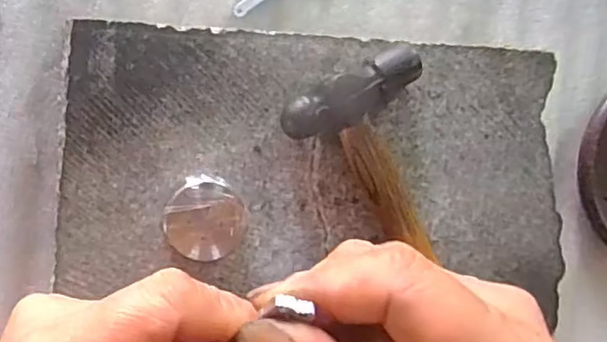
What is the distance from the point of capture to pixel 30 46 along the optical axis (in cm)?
28.1

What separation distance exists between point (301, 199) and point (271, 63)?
6.3 cm

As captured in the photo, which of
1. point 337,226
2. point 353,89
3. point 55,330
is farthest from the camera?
point 337,226

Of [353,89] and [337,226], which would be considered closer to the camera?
[353,89]

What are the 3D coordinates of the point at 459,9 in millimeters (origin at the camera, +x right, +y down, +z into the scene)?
(86, -92, 353)

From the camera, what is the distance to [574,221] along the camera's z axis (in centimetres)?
38.5

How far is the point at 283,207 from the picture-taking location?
10.82 inches

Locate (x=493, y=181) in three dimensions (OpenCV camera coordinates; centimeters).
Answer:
(8.8, 0.5, 30.5)

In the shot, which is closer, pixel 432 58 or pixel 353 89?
pixel 353 89

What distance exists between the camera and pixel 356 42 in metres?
0.277

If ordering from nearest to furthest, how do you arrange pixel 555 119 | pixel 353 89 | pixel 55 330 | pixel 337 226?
pixel 55 330 < pixel 353 89 < pixel 337 226 < pixel 555 119

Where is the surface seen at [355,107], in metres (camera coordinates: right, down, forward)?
(0.021, -0.027, 0.259)

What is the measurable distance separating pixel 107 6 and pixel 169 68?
7.1 cm

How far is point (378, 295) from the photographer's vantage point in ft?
0.530

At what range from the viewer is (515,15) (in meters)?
0.364

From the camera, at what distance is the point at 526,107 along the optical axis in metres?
0.307

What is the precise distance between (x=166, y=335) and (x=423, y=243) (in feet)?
0.490

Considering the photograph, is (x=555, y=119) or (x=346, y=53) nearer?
(x=346, y=53)

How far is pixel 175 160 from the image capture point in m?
0.257

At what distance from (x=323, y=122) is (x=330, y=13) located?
99 mm

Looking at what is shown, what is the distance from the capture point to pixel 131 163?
0.251 metres

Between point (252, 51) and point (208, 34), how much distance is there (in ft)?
0.068

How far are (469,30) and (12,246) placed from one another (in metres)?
0.278
